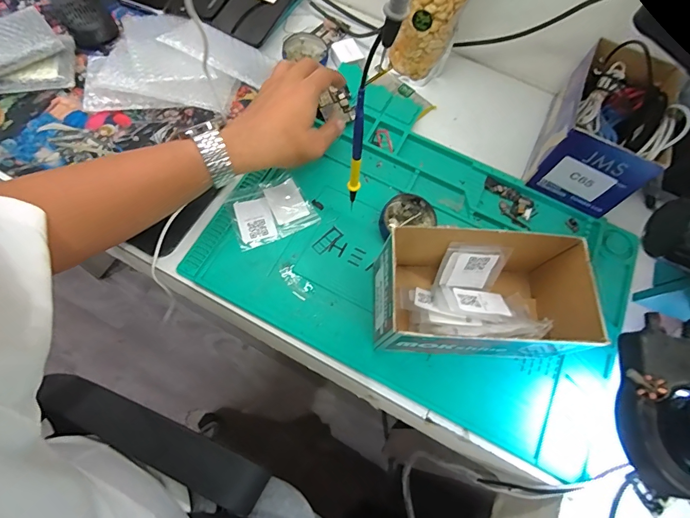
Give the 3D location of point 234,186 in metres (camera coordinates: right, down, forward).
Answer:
(-0.130, -0.084, 0.459)

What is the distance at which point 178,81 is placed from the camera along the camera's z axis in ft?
1.509

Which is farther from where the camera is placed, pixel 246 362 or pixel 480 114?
pixel 246 362

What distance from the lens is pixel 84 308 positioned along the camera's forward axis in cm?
112.3

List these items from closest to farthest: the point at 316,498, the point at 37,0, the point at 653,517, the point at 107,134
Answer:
the point at 653,517 < the point at 107,134 < the point at 37,0 < the point at 316,498

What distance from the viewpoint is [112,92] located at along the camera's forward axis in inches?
18.58

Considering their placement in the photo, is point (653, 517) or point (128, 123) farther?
point (128, 123)

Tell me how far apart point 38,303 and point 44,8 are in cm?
49.9

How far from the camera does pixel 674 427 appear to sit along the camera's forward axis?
0.990 feet

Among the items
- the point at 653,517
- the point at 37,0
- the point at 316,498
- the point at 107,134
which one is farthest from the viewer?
the point at 316,498

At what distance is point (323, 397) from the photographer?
1.104m

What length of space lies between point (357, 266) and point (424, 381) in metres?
0.137

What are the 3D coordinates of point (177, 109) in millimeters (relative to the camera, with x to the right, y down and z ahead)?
(-211, -188, 489)

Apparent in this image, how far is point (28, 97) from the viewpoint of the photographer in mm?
468

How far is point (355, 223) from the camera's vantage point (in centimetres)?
46.4

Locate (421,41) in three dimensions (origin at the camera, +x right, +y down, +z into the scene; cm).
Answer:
(9.4, -27.0, 50.2)

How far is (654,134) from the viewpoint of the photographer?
43.7 cm

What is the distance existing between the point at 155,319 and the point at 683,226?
1.186 metres

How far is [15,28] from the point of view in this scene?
0.473 m

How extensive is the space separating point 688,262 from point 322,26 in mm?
524

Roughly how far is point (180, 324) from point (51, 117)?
778 mm

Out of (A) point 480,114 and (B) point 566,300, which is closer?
(B) point 566,300

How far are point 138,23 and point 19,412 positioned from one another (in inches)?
20.28
